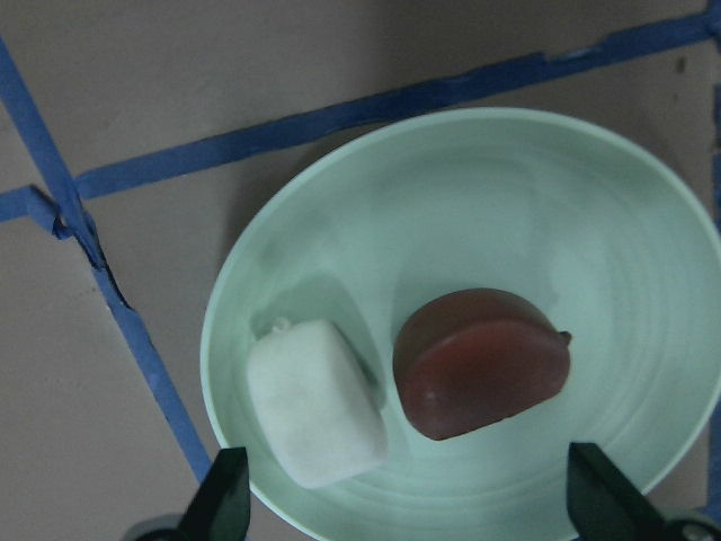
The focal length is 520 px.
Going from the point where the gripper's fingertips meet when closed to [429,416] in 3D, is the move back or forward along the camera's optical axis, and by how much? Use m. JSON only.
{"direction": "forward", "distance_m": 0.020}

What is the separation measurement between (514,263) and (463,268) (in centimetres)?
2.0

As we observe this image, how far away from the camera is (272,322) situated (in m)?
0.20

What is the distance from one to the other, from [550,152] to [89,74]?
0.510 feet

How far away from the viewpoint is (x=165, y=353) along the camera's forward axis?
0.704ft

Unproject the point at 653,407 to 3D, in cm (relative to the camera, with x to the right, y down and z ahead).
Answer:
(12.2, 5.7, 21.9)

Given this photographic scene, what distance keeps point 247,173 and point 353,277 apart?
5.5cm

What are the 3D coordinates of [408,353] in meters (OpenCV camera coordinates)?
(0.016, 0.028, 0.184)

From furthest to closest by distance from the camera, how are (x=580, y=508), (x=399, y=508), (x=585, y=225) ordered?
1. (x=399, y=508)
2. (x=585, y=225)
3. (x=580, y=508)

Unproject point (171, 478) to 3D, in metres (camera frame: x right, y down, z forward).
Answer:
(-0.088, 0.095, 0.241)

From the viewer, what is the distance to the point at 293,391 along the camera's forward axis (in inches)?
6.98

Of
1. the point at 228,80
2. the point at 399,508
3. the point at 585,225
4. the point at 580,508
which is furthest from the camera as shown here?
the point at 399,508

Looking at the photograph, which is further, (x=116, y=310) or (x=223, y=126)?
(x=116, y=310)

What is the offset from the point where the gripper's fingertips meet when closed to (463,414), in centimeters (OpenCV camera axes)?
(2.2, -0.8, 2.0)

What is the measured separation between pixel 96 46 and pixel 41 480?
0.627 ft

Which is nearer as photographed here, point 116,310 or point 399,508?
point 116,310

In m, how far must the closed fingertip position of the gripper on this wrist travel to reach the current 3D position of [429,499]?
0.10

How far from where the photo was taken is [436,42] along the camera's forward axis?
0.17 m

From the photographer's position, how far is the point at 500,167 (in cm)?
18.4

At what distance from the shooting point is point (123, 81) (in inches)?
6.82

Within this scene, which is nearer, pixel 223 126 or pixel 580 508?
pixel 580 508

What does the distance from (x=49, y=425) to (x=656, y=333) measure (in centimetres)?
25.8

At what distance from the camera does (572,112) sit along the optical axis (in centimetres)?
18.6

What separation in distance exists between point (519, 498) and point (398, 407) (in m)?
0.08

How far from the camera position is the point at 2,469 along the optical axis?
233mm

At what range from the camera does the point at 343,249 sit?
7.68 inches

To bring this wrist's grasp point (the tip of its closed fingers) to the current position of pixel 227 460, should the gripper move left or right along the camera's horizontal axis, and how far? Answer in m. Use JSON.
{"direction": "left", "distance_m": 0.048}
